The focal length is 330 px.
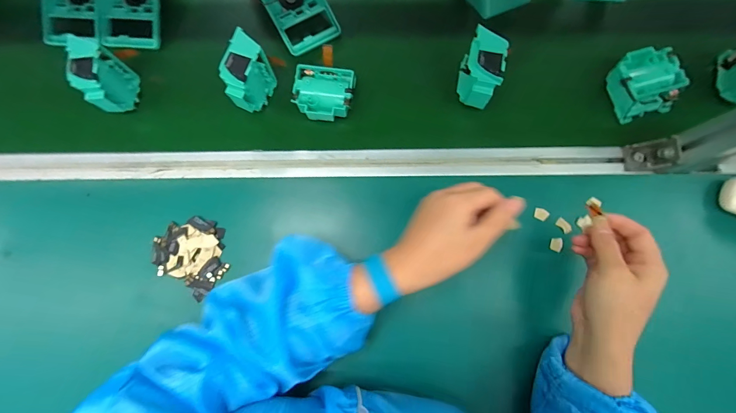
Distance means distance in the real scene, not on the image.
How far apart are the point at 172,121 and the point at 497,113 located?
0.480m

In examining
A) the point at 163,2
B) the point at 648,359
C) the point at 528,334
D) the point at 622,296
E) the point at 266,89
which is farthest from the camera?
the point at 648,359

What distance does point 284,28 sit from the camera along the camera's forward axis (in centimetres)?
46.1

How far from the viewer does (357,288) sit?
0.306 metres

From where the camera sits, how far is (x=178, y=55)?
1.549 feet

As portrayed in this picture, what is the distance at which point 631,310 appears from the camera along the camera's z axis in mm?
302

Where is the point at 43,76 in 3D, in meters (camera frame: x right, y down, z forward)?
(-0.522, -0.210, 0.531)

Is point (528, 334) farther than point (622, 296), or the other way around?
point (528, 334)

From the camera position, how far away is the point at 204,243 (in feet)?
1.353

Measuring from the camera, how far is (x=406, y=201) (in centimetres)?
43.5

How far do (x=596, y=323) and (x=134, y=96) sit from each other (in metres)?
0.615

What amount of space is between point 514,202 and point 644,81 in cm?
27.6

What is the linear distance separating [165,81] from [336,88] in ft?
0.816

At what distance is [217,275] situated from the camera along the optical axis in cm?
41.1

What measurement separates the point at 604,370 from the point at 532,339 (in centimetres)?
9.1

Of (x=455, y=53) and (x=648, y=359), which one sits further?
(x=648, y=359)

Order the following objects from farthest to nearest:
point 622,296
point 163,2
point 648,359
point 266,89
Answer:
point 648,359 > point 163,2 > point 266,89 > point 622,296

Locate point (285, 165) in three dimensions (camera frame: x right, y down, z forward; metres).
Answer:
(-0.110, -0.055, 0.440)

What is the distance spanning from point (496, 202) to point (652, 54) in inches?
12.67

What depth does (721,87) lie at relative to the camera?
1.439ft

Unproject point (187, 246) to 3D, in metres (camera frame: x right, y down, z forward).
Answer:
(-0.225, 0.050, 0.412)

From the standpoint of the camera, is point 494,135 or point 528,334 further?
point 494,135

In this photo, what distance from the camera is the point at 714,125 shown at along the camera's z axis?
0.352 meters
